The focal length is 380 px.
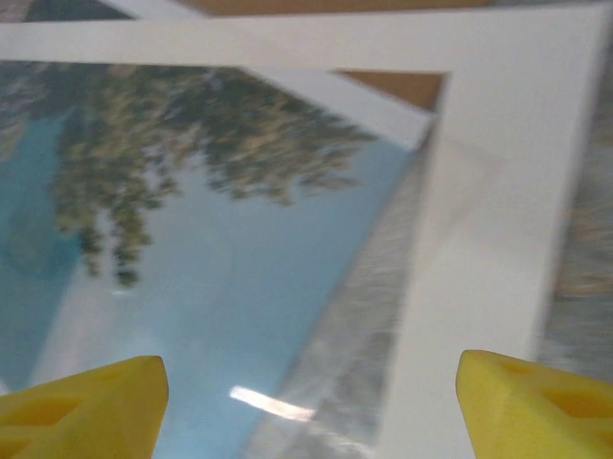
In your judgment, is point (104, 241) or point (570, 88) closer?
point (570, 88)

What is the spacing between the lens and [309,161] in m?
0.176

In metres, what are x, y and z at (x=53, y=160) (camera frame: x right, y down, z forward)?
(-0.167, -0.046, 0.242)

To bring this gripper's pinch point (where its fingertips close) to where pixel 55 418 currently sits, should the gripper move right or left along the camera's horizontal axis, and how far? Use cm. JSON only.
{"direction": "left", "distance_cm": 5.0}

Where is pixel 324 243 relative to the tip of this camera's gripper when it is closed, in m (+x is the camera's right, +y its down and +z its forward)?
(0.007, -0.029, 0.079)

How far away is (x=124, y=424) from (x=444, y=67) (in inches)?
6.40

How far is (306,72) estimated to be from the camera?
176 mm

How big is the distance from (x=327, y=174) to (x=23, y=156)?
0.725 feet

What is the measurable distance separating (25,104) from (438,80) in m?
0.268

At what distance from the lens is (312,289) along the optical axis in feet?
0.573

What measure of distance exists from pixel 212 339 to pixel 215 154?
9.7cm

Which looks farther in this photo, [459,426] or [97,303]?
[97,303]

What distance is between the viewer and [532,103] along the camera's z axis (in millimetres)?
142

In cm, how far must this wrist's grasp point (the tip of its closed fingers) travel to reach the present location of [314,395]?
9.1

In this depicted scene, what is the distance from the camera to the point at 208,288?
0.196m

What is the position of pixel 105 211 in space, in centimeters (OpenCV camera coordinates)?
(-12.2, -1.1, 22.4)

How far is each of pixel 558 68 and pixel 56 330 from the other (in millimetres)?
304

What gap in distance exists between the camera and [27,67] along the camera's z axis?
253mm

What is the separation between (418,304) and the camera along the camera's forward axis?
15.8 centimetres

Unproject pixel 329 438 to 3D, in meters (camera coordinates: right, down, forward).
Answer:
(0.010, 0.096, 0.172)

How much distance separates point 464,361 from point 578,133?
0.338ft

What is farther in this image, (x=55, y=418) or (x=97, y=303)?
(x=97, y=303)

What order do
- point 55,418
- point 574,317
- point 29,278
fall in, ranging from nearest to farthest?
point 55,418 → point 574,317 → point 29,278

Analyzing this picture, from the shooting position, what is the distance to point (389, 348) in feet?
0.531

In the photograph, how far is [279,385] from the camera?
181 mm

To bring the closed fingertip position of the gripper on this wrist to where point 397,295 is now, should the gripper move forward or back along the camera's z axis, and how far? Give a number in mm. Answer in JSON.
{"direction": "forward", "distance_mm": 68}

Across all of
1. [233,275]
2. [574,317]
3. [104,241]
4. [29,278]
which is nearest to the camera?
[574,317]
